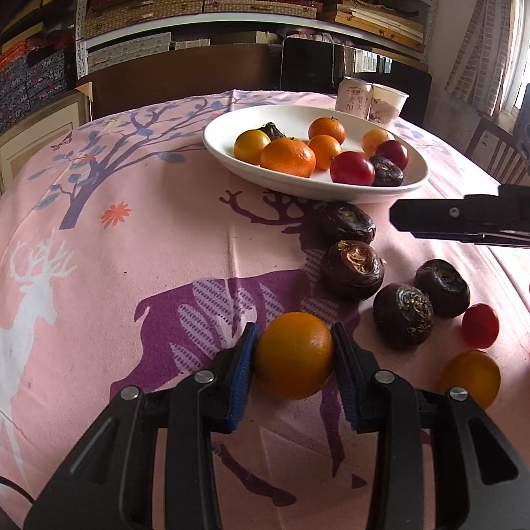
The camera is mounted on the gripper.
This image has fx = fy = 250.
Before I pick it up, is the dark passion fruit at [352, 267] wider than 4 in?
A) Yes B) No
B
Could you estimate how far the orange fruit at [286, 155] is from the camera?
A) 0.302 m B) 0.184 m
B
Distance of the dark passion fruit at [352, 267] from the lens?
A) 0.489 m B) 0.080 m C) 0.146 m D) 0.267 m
C
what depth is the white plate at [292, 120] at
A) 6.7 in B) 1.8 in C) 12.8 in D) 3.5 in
C
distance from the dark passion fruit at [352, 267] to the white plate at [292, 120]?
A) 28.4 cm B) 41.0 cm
A
